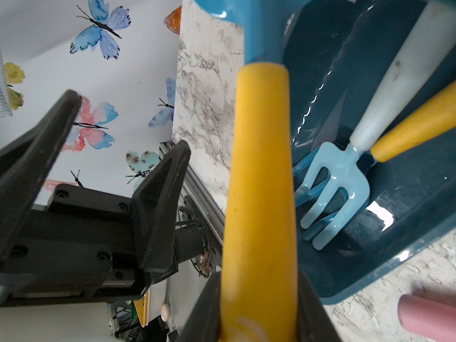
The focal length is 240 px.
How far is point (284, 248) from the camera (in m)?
0.071
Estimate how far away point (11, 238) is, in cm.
9.9
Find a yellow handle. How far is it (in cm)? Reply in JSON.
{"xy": [257, 333], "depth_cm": 6.3}
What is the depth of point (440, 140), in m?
0.174
